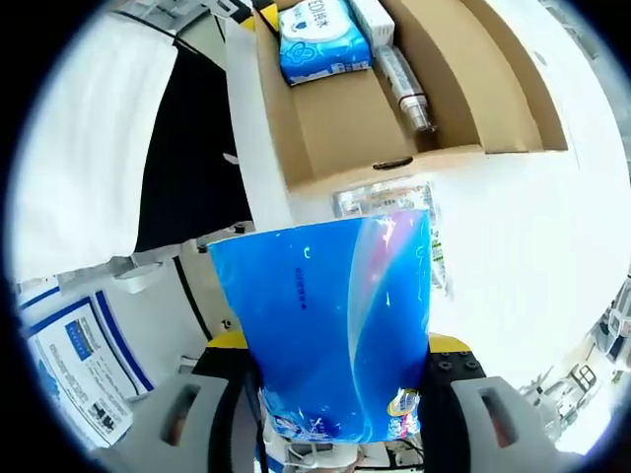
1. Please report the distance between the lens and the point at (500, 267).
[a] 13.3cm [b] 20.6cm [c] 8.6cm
b
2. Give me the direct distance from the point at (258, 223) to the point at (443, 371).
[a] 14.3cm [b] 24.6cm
b
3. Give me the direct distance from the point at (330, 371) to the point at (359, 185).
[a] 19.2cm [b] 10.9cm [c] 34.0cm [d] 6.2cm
a
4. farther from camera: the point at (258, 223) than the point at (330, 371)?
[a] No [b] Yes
b
